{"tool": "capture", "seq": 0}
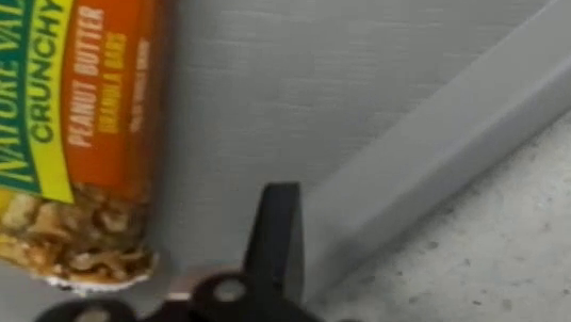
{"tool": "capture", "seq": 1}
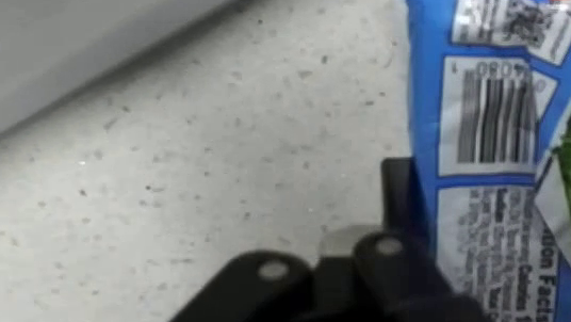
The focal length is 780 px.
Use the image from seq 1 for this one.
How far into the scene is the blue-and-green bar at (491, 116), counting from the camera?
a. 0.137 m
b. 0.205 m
a. 0.137 m

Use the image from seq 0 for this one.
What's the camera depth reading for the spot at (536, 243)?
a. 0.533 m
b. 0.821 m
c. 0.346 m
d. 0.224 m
d. 0.224 m

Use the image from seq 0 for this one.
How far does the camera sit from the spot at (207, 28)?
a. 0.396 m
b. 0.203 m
b. 0.203 m

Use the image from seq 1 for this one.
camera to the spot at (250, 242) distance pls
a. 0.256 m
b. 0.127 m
a. 0.256 m

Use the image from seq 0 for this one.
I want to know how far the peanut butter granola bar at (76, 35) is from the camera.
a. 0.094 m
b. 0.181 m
b. 0.181 m

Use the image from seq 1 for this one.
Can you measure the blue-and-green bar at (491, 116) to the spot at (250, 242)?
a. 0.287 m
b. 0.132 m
b. 0.132 m

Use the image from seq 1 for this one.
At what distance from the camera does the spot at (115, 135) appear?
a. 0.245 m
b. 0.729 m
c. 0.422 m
a. 0.245 m

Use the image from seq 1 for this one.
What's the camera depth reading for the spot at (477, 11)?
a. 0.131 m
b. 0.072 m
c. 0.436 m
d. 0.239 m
a. 0.131 m

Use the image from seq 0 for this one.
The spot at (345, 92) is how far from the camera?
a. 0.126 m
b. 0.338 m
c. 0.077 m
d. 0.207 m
d. 0.207 m

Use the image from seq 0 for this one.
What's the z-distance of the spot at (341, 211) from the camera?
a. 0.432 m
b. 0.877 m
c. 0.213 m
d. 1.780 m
c. 0.213 m

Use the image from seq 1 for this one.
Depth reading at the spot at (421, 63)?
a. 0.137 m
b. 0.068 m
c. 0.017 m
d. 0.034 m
a. 0.137 m

